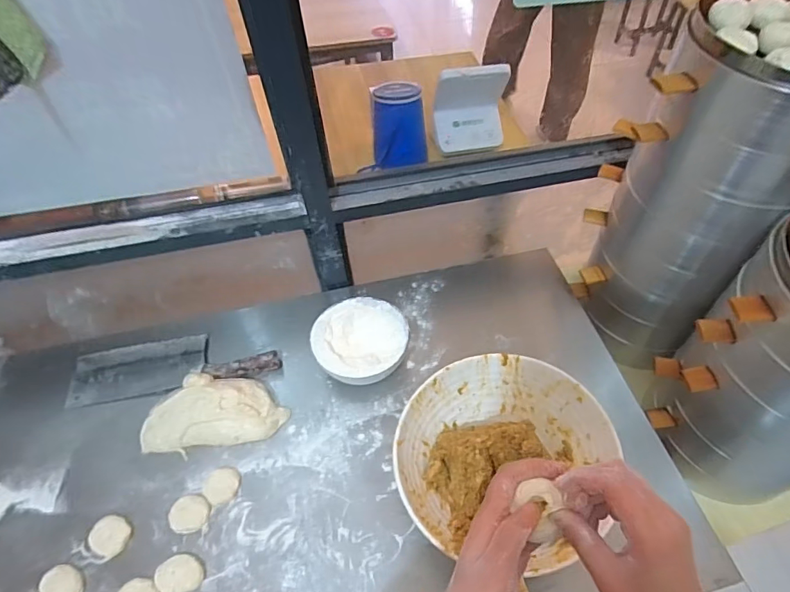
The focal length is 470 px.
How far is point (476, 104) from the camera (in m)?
0.734
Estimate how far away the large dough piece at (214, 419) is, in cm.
65.5
